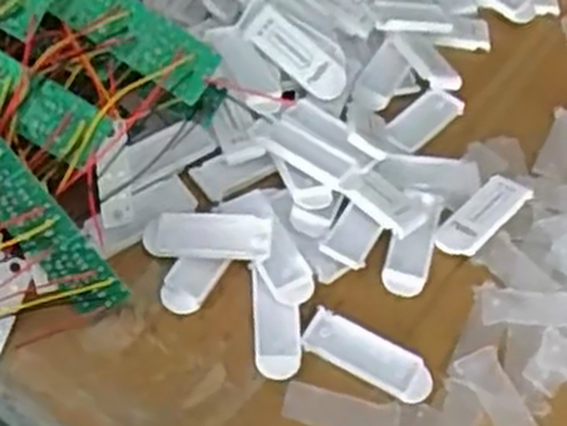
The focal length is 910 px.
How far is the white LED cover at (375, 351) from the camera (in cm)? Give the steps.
Endpoints: (307, 325), (431, 391)
Actual size ≈ 6.1 cm
Apparent size = √((431 − 307)² + (391 − 325)²) = 140 px
Distance = focal length × actual size / apparent size = 910 × 6.1 / 140 = 39.6 cm
